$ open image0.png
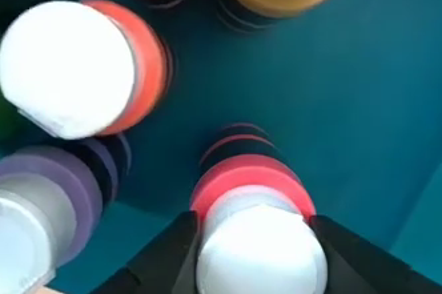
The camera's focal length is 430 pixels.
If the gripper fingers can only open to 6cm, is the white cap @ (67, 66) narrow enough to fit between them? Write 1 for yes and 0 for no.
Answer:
1
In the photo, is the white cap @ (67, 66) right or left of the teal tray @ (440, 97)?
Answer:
Left
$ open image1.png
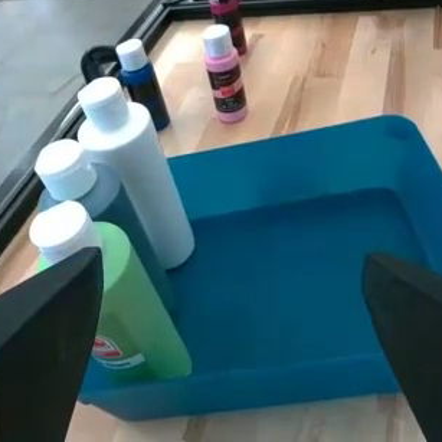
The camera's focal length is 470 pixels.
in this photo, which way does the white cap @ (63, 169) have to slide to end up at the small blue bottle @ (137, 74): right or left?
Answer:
Right
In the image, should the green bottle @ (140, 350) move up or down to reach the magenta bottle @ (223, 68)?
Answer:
Up
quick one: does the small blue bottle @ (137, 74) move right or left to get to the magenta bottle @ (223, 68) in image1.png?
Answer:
Right
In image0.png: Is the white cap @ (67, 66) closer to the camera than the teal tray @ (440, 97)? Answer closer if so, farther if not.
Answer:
Closer
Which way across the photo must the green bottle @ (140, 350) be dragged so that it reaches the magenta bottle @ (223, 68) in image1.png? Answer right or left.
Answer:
Right
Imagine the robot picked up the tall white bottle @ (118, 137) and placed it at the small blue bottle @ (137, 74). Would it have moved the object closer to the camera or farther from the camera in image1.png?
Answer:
Farther
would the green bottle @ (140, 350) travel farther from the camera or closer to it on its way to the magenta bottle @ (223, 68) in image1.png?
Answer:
Farther
